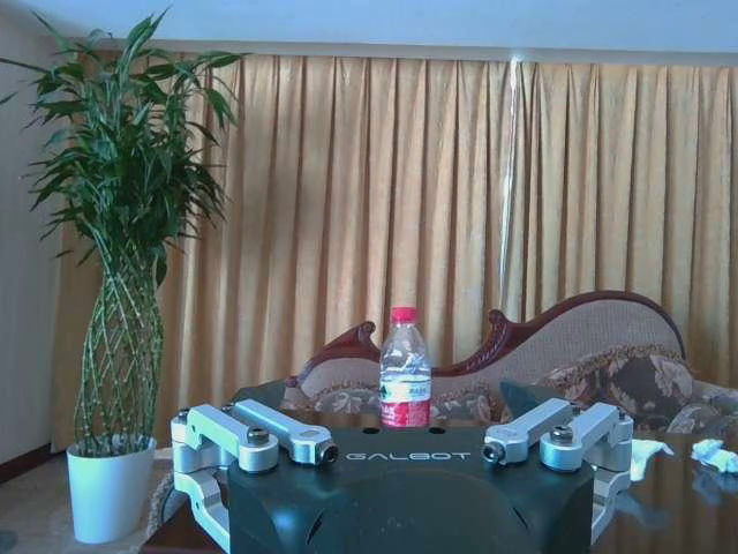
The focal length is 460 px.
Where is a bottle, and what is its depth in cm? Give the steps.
Location: (405, 371)
Edges: (379, 367), (430, 367)
Apparent size = 430 - 379 = 51 px
Actual size ≈ 6.3 cm
Depth = focal length · actual size / apparent size = 460 · 6.3 / 51 = 56.8 cm
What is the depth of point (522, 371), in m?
1.910
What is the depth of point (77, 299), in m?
2.561
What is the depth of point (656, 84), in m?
2.542
